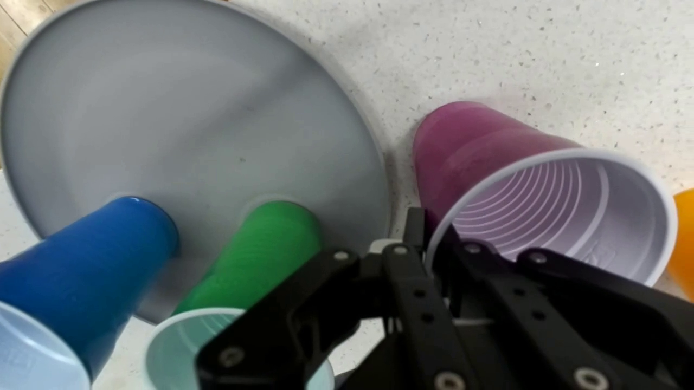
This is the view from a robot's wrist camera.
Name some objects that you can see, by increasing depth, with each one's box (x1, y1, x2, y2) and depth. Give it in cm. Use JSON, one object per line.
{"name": "blue plastic cup", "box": [0, 197, 178, 390], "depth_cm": 19.7}
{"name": "green plastic cup", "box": [174, 202, 322, 315], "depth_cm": 23.8}
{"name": "gray plate", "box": [0, 0, 390, 323], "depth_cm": 25.3}

